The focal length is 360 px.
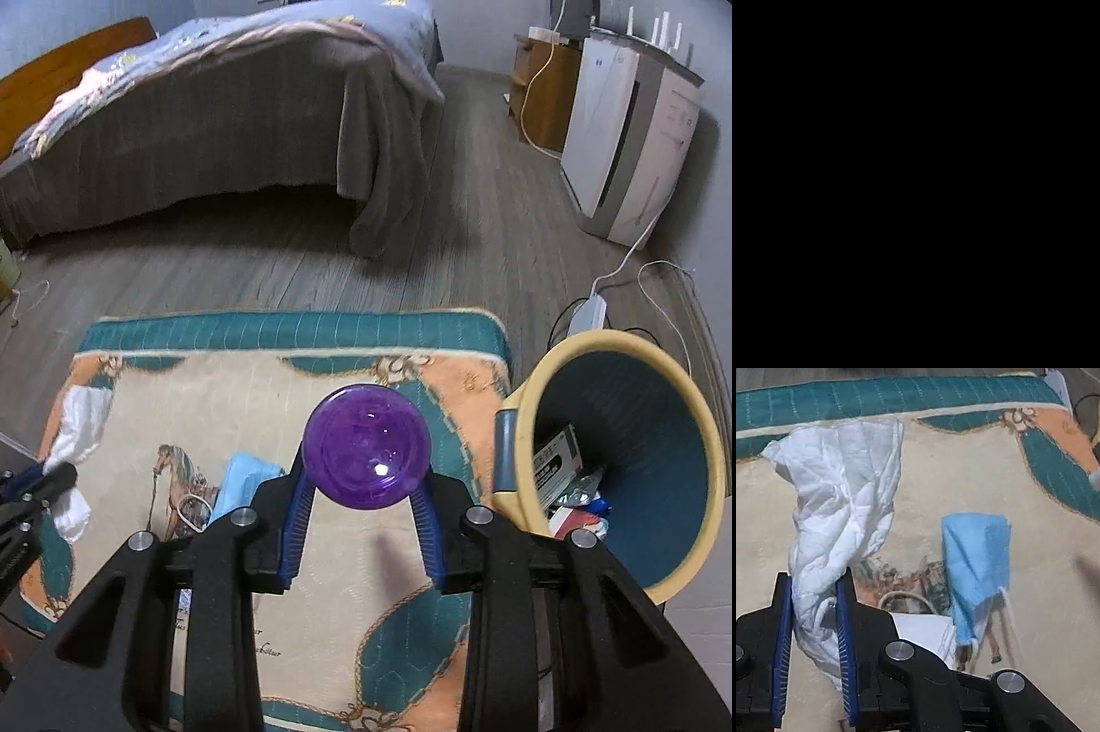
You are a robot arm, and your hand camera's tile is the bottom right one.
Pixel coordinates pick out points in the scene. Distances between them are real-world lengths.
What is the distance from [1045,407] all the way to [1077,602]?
0.666 ft

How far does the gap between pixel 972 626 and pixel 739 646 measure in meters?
0.168

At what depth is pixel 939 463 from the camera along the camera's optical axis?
0.286 metres

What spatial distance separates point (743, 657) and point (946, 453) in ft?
0.822

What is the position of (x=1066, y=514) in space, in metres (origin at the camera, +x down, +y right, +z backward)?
(-0.026, 0.132, -0.300)

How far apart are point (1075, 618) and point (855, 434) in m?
0.226

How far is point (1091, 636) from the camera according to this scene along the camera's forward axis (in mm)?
260

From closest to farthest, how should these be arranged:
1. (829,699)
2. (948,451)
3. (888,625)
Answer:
1. (888,625)
2. (829,699)
3. (948,451)

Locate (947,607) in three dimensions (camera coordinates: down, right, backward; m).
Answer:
(0.039, 0.021, -0.243)

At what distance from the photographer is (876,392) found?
290 mm

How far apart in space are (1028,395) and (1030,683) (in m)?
0.337

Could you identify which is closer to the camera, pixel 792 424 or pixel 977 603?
pixel 977 603

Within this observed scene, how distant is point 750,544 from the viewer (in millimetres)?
220

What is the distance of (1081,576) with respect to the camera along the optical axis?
27.9cm

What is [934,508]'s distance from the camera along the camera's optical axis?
0.271 metres

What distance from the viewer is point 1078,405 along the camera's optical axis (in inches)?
31.49

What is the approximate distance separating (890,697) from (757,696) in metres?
0.028

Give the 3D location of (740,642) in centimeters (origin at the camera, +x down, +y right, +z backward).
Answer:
(2.4, -4.2, -7.9)

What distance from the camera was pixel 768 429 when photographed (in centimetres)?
24.8

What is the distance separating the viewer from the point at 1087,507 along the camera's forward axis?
1.013 ft

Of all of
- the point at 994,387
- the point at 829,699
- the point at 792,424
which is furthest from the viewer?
the point at 994,387

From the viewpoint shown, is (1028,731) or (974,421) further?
(974,421)
